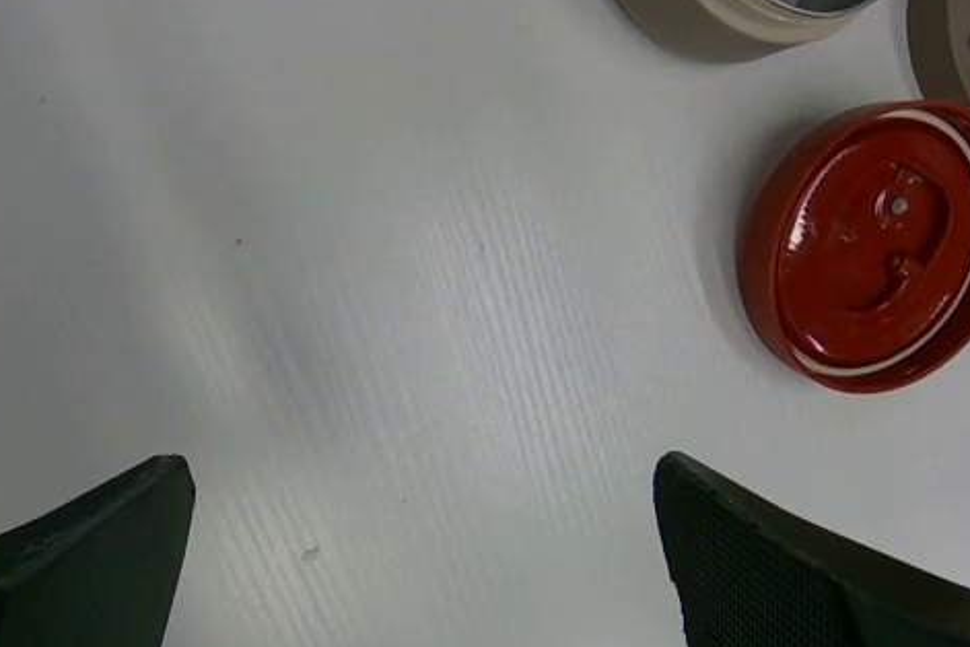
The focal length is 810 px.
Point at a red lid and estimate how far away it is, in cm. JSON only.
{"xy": [882, 237], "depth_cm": 32.7}
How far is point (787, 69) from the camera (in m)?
0.329
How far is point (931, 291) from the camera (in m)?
0.338
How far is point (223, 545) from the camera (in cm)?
26.4
